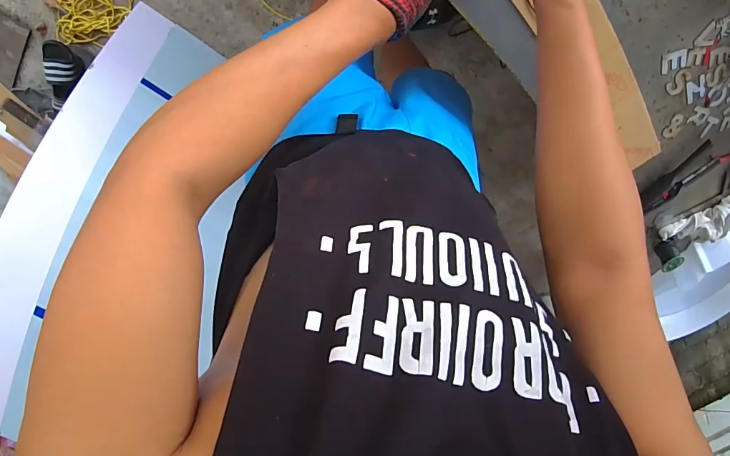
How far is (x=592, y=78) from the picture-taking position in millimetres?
305

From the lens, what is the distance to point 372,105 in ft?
1.869

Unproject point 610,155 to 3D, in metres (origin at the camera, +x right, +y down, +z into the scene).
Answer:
(0.205, -0.055, 0.320)

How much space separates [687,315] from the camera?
1284 mm

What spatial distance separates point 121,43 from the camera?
1.022 m

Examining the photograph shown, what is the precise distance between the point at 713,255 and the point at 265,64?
1241 mm

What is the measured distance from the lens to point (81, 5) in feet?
3.492

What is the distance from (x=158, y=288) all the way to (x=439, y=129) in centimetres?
45.1

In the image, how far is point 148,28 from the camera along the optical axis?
111.0 cm

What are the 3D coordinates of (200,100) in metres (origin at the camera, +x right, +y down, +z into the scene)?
(-0.116, -0.089, 0.286)

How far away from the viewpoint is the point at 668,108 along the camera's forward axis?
60.4cm

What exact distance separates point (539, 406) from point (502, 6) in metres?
0.452

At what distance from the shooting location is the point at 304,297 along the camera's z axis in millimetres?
244

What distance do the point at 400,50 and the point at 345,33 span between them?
803 millimetres

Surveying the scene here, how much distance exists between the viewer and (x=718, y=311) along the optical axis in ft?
4.173

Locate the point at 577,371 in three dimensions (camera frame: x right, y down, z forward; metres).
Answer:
(0.143, 0.098, 0.260)

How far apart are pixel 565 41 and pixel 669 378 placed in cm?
26.2
